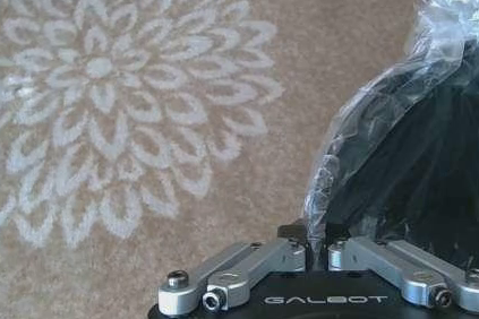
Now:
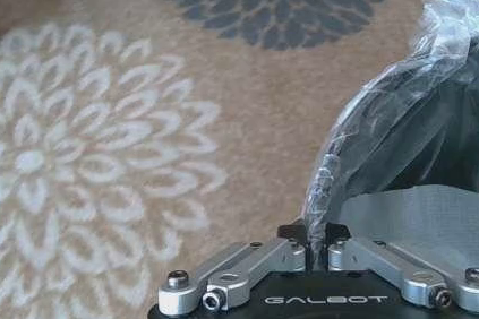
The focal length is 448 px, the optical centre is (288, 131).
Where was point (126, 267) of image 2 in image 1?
[190, 163]
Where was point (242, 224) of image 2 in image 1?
[299, 133]
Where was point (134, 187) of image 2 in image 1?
[196, 94]
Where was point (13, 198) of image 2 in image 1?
[85, 99]
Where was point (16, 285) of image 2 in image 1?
[91, 173]
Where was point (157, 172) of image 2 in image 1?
[218, 83]
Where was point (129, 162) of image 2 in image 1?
[191, 72]
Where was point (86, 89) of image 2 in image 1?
[150, 6]
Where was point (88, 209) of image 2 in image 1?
[154, 112]
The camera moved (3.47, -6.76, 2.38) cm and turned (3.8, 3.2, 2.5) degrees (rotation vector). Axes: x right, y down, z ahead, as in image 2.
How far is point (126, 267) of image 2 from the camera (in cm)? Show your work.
Same point in image 1: (190, 163)
Lens distortion: small
With the camera's turn undone = (190, 163) rotated by (-3.8, -3.2, -2.5) degrees = (165, 199)
Parallax in y = 199 − 267 = -68 px
Pixels from centre = 199 − 131 = 68 px
Depth = (focal length × move down − pixels from centre × move ahead) ÷ parallax = (448 × (-6.76) − 68 × 2.38) ÷ (-68) = (-3028.48 − 161.84) ÷ (-68) = -3190.32 ÷ (-68) = 46.9 cm
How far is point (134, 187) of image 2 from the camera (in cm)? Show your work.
Same point in image 1: (196, 94)
Lens distortion: small
With the camera's turn undone = (196, 94) rotated by (-3.8, -3.2, -2.5) degrees = (169, 128)
Parallax in y = 128 − 187 = -59 px
Pixels from centre = 128 − 131 = -3 px
Depth = (focal length × move down − pixels from centre × move ahead) ÷ parallax = (448 × (-6.76) − (-3) × 2.38) ÷ (-59) = (-3028.48 − (-7.14)) ÷ (-59) = -3021.34 ÷ (-59) = 51.2 cm
